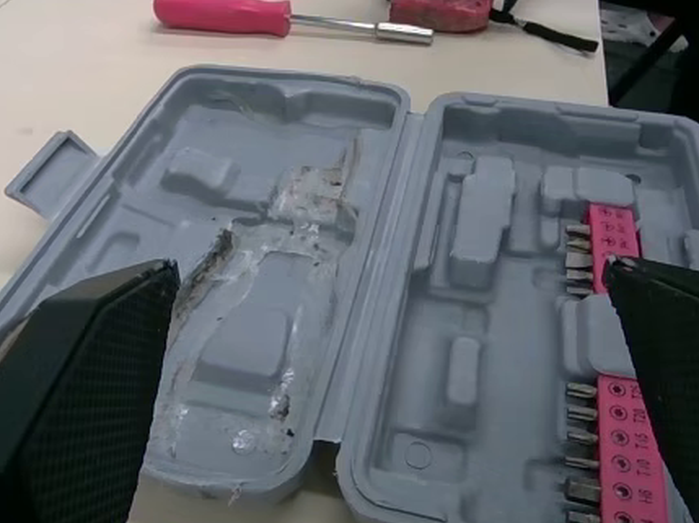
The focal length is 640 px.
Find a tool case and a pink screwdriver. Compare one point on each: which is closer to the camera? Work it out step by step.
Tool case: pixel (375, 307), depth ≈ 21.4 cm
Pink screwdriver: pixel (209, 12), depth ≈ 39.0 cm
Comparison: 21.4 < 39.0
Answer: tool case
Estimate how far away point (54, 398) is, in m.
0.062
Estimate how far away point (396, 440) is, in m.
0.188
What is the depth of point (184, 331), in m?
0.221
